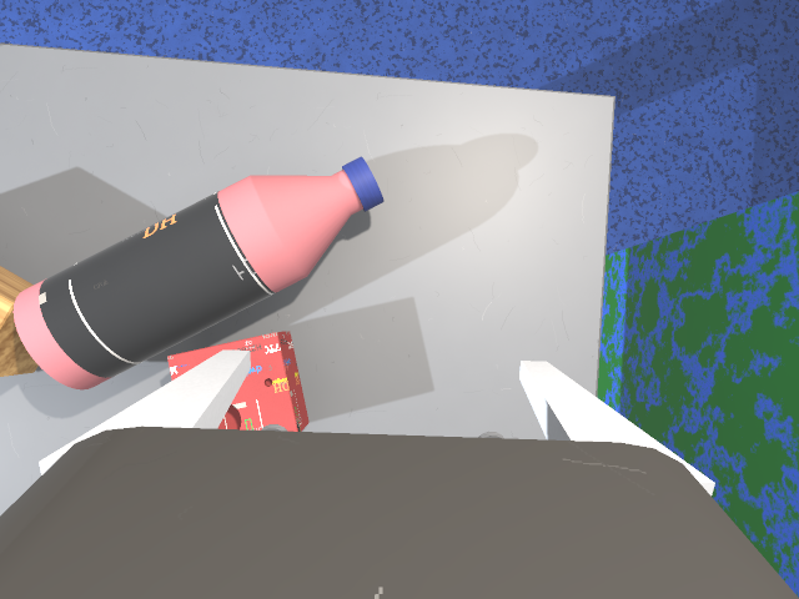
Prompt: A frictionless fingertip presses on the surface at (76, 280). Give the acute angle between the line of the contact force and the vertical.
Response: 30°.

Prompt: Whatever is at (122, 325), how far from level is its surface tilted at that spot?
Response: 30°.

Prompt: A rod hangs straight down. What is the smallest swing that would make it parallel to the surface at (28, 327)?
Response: 83°.

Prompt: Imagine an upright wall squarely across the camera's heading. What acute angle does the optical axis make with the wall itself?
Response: 3°.

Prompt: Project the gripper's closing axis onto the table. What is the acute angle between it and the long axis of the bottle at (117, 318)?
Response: 30°.

